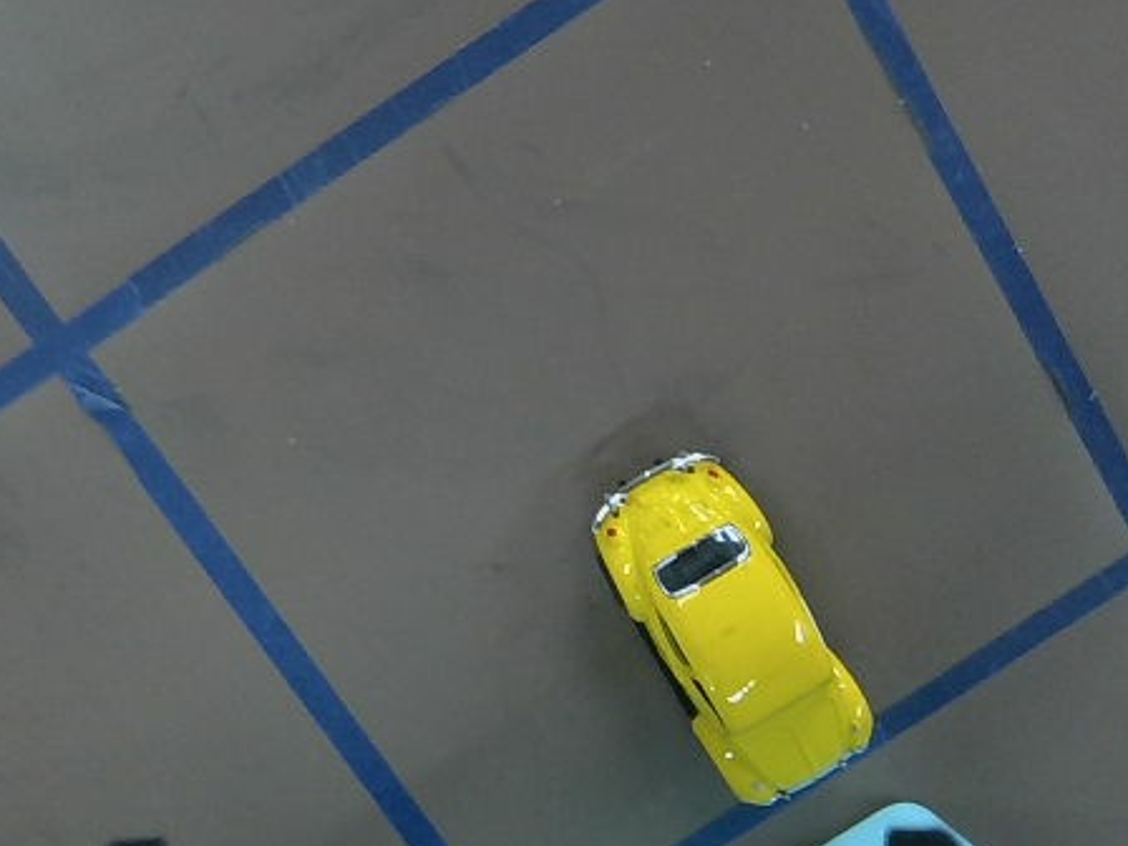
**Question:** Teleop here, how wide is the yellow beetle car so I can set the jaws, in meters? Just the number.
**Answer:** 0.046

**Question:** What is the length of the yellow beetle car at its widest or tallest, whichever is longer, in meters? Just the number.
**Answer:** 0.101

